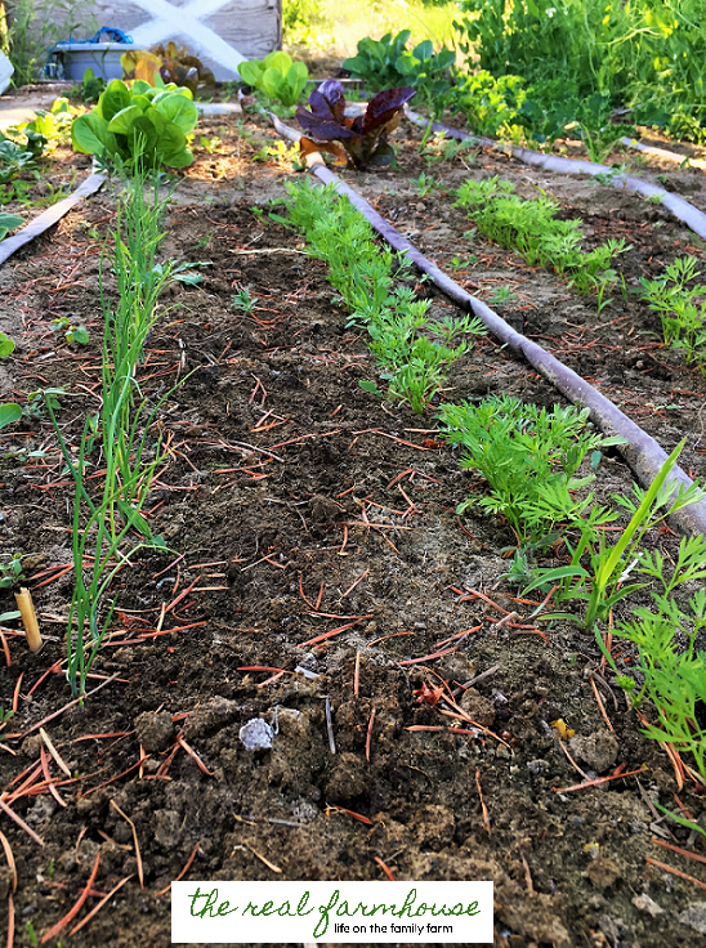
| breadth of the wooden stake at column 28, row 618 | 1.2 cm |
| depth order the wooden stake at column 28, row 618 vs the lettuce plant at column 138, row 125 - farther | The lettuce plant |
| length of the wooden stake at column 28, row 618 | 5.2 cm |
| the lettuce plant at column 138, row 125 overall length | 24.7 cm |
